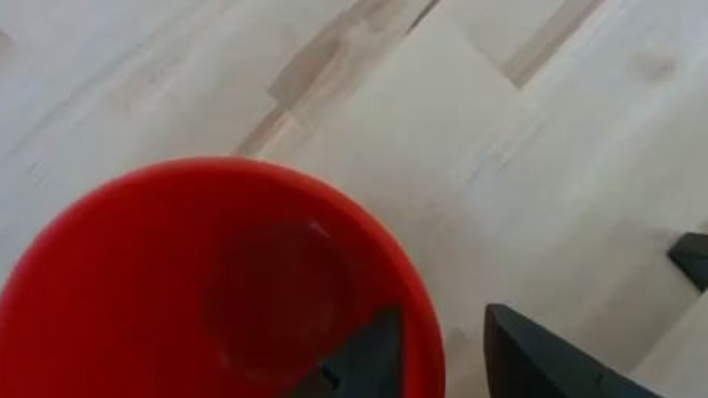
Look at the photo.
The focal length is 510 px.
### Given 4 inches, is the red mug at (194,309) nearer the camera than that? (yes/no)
No.

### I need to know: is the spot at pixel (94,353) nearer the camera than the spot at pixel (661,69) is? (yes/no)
Yes.

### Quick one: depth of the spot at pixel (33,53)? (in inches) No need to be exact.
8 inches.

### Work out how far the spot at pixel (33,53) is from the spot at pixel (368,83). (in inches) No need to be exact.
5 inches.

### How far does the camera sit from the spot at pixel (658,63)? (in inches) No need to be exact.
7 inches.

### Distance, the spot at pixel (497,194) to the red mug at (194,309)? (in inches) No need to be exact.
5 inches.

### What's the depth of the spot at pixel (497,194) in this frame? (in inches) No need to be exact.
8 inches.

